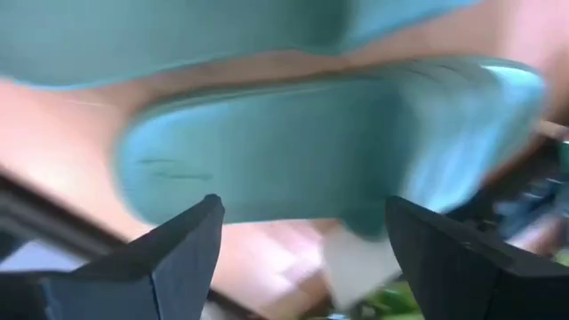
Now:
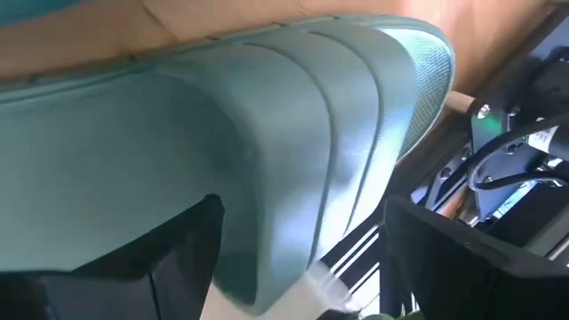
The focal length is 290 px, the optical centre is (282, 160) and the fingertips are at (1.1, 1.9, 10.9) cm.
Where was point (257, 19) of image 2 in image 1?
[397, 56]
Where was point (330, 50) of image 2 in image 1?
[452, 75]
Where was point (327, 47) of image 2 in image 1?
[452, 75]
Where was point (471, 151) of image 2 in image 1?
[558, 173]
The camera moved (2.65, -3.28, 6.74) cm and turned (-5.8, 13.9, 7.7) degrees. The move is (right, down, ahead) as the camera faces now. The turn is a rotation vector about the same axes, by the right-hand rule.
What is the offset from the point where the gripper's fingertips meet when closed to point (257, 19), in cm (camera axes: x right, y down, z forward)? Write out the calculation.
Same point in image 1: (397, 56)
Lens distortion: small
Without the rotation = (397, 56) rotated by (5.8, -13.9, -7.7) degrees = (308, 19)
Disparity in x = 308 - 257 = 51 px
Pixels from centre = 308 - 282 = 26 px
Depth = (focal length * move right - pixels from centre * move ahead) / disparity = (290 * 2.65 - 26 * 6.74) / 51 = (768.5 - 175.24) / 51 = 593.26 / 51 = 11.6 cm
Right of the camera = (x - centre x) * depth / focal length = (257 - 282) * 11.6 / 290 = -1.0 cm
Down from the camera = (y - centre y) * depth / focal length = (19 - 160) * 11.6 / 290 = -5.6 cm
From the fingertips = (right, down, depth) - fingertips = (-1.0, -5.6, 11.6) - (1.1, 1.9, 10.9) = (-2.1, -7.5, 0.7) cm
Would the fingertips close on that exact spot? no
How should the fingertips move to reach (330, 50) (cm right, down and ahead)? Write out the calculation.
Same point in image 1: (452, 75)
Lens distortion: small, but the parallax is too slight for a reliable depth
Estimated depth ≈ 9.8 cm
Right of the camera = (x - centre x) * depth / focal length = (330 - 282) * 9.8 / 290 = 1.6 cm
Down from the camera = (y - centre y) * depth / focal length = (50 - 160) * 9.8 / 290 = -3.7 cm
From the fingertips = (right, down, depth) - fingertips = (1.6, -3.7, 9.8) - (1.1, 1.9, 10.9) = (0.5, -5.6, -1.1) cm
Would the fingertips close on that exact spot? no
